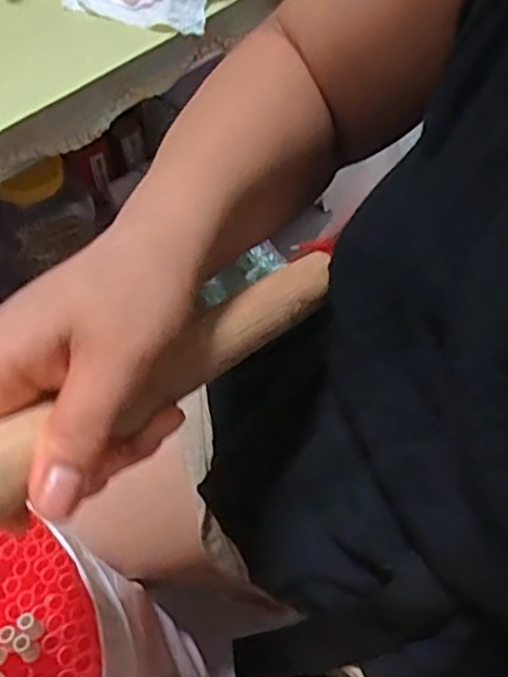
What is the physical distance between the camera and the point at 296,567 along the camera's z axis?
0.356 m

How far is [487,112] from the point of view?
0.856 ft

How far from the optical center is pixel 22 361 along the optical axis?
210 millimetres

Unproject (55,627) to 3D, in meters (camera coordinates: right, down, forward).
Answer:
(-0.093, 0.135, 0.295)

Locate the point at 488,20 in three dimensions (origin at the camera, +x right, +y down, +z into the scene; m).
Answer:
(0.090, -0.123, 0.256)

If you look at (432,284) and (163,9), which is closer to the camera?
(432,284)

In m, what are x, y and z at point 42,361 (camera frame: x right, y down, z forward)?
(-0.070, 0.008, 0.211)

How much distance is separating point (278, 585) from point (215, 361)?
15.6cm

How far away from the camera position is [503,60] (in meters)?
0.252

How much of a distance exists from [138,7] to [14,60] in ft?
0.725

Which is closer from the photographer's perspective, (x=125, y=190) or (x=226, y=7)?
(x=226, y=7)

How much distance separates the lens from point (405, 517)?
30.1 centimetres

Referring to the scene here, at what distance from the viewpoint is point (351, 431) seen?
34.4 centimetres

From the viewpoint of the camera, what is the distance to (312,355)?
0.394 meters

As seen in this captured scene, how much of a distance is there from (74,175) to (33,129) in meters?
0.324

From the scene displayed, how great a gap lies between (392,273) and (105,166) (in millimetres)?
735

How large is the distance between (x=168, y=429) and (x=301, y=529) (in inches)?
5.61

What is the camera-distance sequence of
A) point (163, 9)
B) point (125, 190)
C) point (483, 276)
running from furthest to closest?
1. point (125, 190)
2. point (163, 9)
3. point (483, 276)

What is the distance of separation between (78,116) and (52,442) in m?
0.492

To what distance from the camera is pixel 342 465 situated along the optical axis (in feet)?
1.151

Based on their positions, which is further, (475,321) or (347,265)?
(347,265)

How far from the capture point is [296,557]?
0.358 meters

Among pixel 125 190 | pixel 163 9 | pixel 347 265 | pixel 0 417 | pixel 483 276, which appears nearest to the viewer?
pixel 0 417
